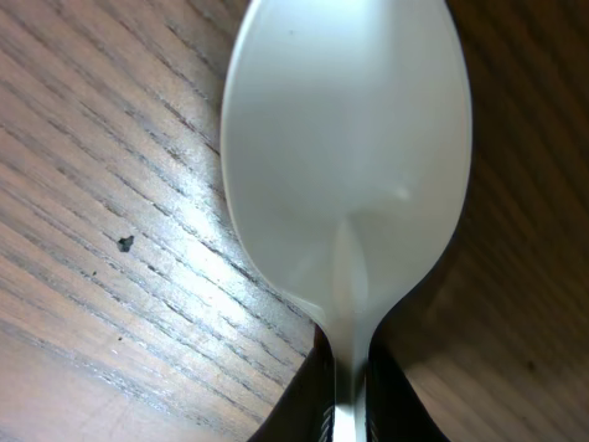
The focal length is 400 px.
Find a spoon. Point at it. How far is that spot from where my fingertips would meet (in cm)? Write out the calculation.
Where the fingertips would meet: pixel (341, 367), depth ≈ 9.5 cm
Spoon: pixel (346, 113), depth ≈ 6.7 cm
Ahead = object depth - fingertip depth = 6.7 - 9.5 = -2.8 cm
Right of the fingertips ≈ 0.1 cm
Down from the fingertips ≈ -5.2 cm
Straight-line distance = √(ahead² + right² + down²) = √((-2.8)² + 0.1² + (-5.2)²) = 5.9 cm
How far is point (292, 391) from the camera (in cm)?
7.0
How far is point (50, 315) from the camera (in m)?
0.090
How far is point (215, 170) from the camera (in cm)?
7.3
